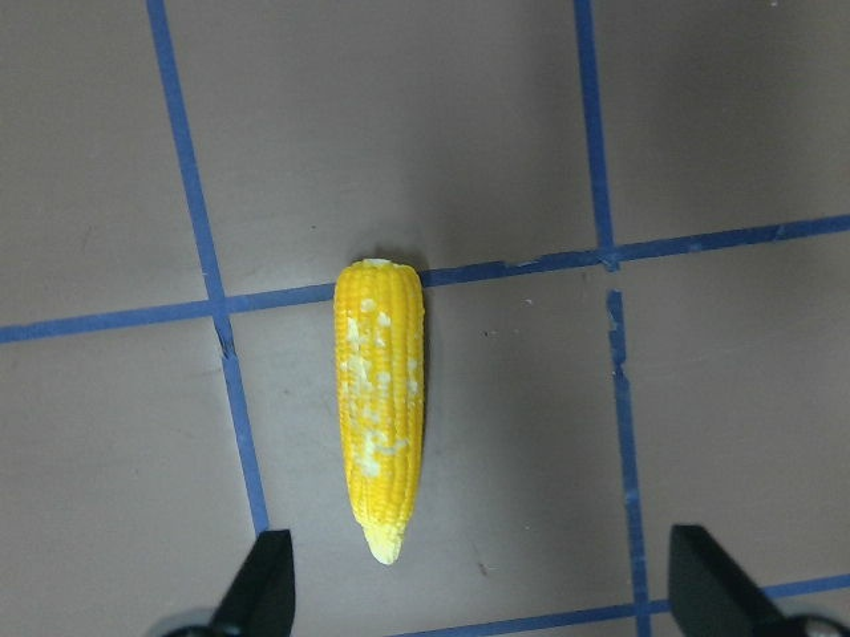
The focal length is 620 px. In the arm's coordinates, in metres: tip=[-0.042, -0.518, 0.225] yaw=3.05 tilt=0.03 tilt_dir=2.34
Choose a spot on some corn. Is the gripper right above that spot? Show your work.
Corn: at (379, 312)
Spot straight below the gripper: (443, 366)
Error right in the image ≈ -0.035 m
Error up in the image ≈ 0.041 m
Image right, in the arm's axes = (cos(yaw), sin(yaw)) = (cos(3.05), sin(3.05)) = (-0.996, 0.091)
Image up, in the arm's axes = (-sin(yaw), cos(yaw)) = (-0.091, -0.996)
Move = error right * image right + error up * image up = -0.035 * (-0.996, 0.091) + 0.041 * (-0.091, -0.996) = (0.031, -0.044) m
Goal = tip + move = (-0.042, -0.518) + (0.031, -0.044) = (-0.011, -0.562) m
Distance to move = sqrt(0.031^2 + (-0.044)^2) = 0.054 m
Lined up (within 0.02 m)? 0.054 >= 0.02, so no
